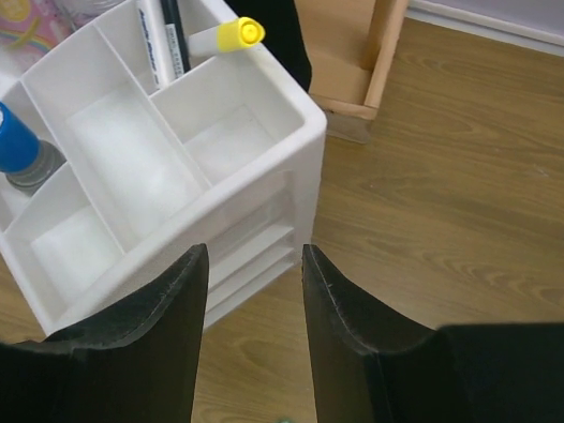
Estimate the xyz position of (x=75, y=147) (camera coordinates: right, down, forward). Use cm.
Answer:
(-12.1, -3.8, 24.0)

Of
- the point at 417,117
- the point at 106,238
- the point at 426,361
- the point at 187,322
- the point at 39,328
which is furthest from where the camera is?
the point at 417,117

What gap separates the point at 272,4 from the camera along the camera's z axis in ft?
0.958

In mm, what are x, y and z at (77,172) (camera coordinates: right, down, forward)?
(-102, -19, 206)

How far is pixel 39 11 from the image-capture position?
0.238 m

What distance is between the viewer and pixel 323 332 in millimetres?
92

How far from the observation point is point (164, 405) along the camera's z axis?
9.0cm

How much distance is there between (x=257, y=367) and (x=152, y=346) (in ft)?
1.149

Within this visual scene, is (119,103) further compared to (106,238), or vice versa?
(119,103)

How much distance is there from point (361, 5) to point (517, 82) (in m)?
0.212

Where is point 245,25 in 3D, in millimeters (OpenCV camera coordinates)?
(-16, -78, 174)

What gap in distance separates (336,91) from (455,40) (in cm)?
17.1

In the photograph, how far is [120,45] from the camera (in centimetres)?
23.5

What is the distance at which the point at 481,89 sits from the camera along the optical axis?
1.636 feet

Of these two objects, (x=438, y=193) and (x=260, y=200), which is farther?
(x=438, y=193)

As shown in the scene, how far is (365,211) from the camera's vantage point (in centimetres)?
45.5

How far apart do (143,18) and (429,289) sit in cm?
35.4

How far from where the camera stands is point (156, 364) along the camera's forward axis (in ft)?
0.274

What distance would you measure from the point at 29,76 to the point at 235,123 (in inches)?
4.63

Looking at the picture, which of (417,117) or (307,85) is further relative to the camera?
(417,117)

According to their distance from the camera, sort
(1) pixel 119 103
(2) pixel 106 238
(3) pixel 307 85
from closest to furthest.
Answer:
(2) pixel 106 238, (1) pixel 119 103, (3) pixel 307 85

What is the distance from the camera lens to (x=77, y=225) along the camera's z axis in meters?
0.244

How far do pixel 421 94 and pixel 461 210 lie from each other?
14.7 cm
